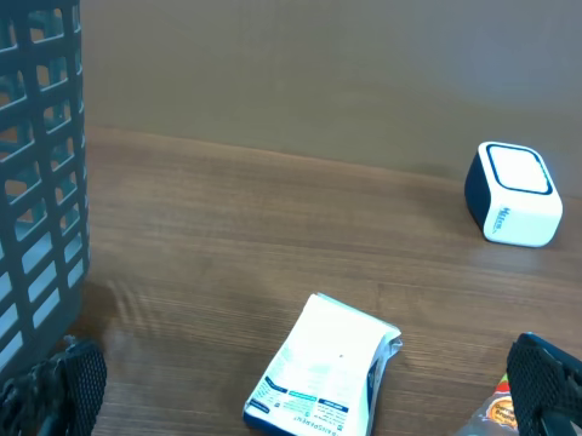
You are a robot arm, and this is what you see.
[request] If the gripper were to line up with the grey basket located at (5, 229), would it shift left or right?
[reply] My answer: left.
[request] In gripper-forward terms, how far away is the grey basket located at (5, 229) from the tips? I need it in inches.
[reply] About 3.8 inches along the axis.
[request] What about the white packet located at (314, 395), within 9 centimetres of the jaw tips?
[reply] No.
